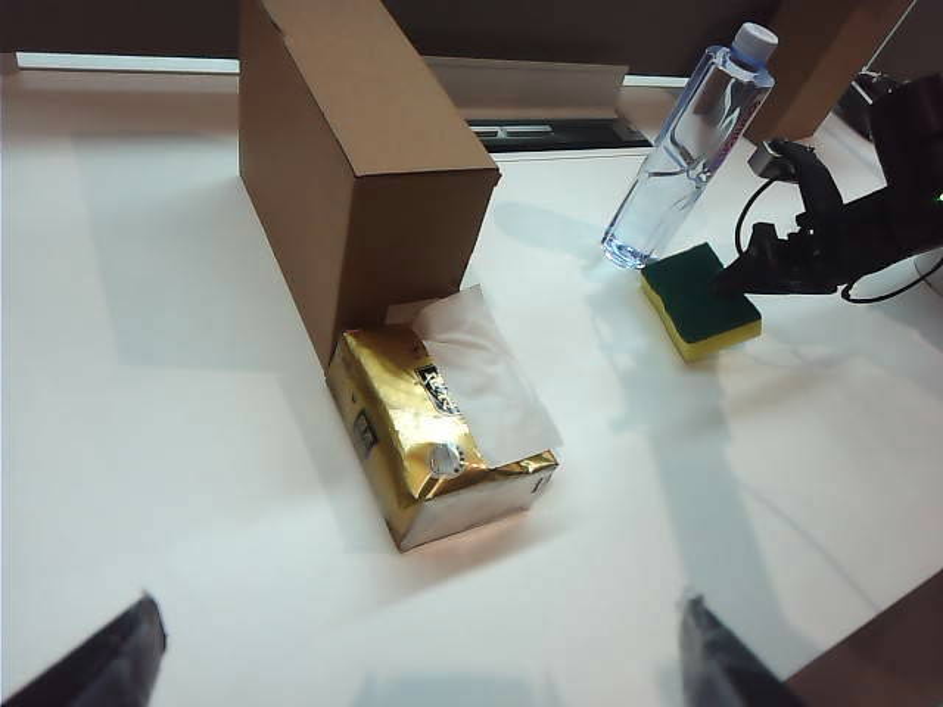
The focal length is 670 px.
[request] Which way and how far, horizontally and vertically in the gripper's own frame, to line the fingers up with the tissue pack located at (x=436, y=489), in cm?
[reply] Move 2.0 cm to the left and 17.0 cm down.
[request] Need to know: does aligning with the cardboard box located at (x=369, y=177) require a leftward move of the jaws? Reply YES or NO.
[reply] YES
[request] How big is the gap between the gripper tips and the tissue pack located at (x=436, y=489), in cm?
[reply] roughly 28.6 cm
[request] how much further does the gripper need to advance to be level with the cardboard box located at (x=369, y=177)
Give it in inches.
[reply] That'd be 11.5 in.
